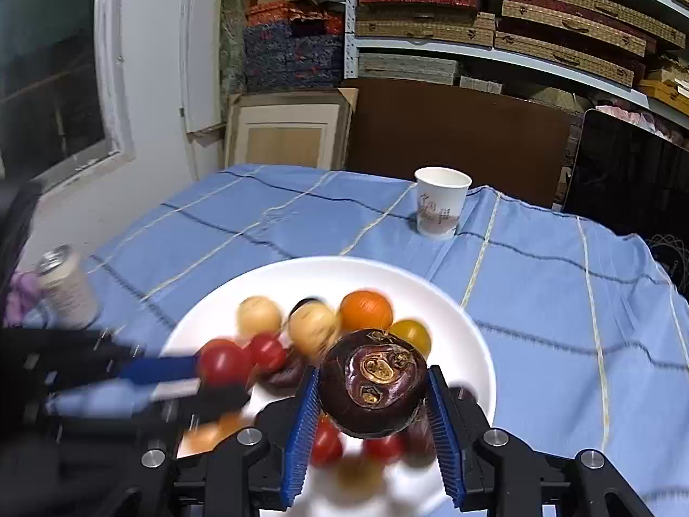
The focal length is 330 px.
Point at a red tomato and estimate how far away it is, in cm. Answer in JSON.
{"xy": [265, 350], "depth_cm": 21.9}
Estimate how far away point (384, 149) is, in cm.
122.0
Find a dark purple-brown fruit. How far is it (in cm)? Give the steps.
Pixel: (373, 381)
Edge pixels: (345, 433), (395, 336)
Span in pixels = √((395 - 345)² + (433 - 336)²) = 109 px
Real span ≈ 3.9 cm
Distance = focal length × real span / span in pixels = 330 × 3.9 / 109 = 11.8 cm
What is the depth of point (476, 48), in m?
0.910
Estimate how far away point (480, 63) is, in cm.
99.5
